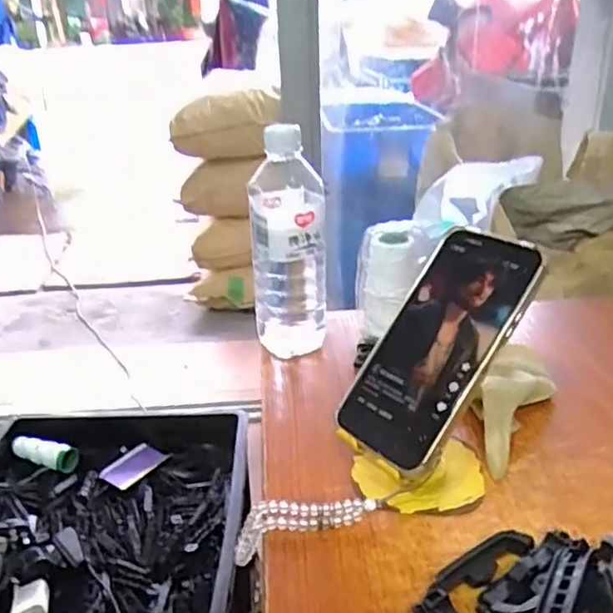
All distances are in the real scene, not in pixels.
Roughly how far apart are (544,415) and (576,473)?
7.6cm

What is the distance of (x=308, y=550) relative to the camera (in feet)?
1.246

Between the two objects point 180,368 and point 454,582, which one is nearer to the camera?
point 454,582

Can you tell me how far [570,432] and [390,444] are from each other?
0.176m

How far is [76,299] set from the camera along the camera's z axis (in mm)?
2329

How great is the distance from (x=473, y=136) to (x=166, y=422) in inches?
37.51

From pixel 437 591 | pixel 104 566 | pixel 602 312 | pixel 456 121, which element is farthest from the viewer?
pixel 456 121

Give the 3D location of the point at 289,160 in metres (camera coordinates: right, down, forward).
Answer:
(-0.015, -0.128, 0.551)

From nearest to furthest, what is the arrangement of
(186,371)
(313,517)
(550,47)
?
(313,517) → (550,47) → (186,371)

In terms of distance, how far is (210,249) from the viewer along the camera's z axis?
2.065 m

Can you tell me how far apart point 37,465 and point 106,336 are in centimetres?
109.6

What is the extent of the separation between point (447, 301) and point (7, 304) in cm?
228.8

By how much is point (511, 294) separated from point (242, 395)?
1.291 meters

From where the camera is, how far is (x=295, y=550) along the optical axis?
0.379 m

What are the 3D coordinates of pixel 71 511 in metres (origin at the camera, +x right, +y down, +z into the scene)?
(-0.347, 0.303, 0.902)

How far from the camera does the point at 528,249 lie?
41.2 cm

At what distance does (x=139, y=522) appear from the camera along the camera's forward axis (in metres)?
0.881

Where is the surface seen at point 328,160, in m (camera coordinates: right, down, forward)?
(0.055, -0.378, 1.626)

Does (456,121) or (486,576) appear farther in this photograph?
(456,121)

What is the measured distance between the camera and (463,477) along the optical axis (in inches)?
17.33

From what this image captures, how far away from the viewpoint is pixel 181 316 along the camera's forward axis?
2166 mm

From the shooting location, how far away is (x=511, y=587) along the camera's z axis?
1.134ft

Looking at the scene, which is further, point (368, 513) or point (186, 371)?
point (186, 371)
